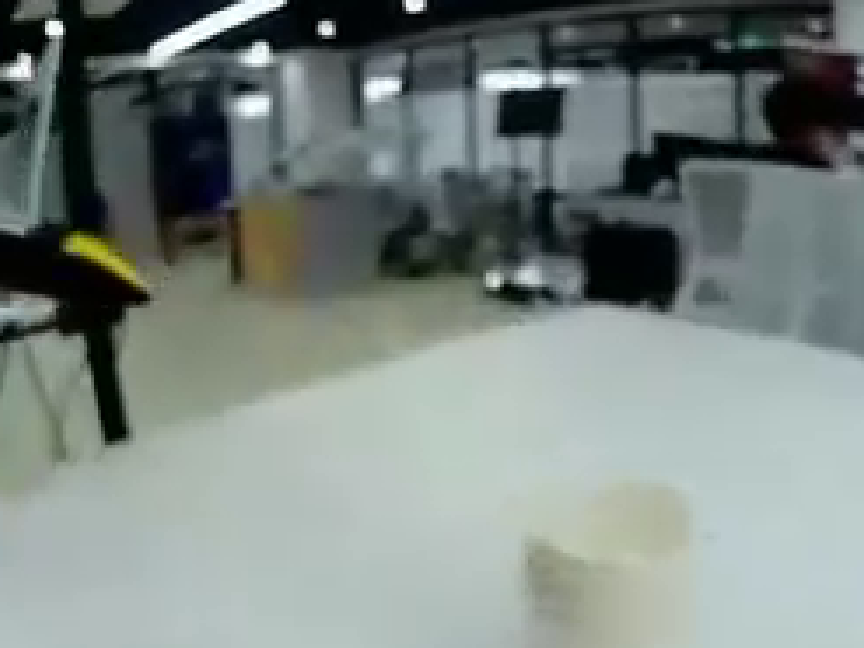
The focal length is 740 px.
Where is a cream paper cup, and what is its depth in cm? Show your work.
Location: (613, 534)
Edge pixels: (526, 604), (687, 604)
Size in the image = 687 - 526 = 161 px
Actual size: about 6.4 cm
Depth = focal length * actual size / size in the image = 740 * 6.4 / 161 = 29.4 cm
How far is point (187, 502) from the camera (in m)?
0.57
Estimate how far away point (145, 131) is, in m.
5.26
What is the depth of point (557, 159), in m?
5.25
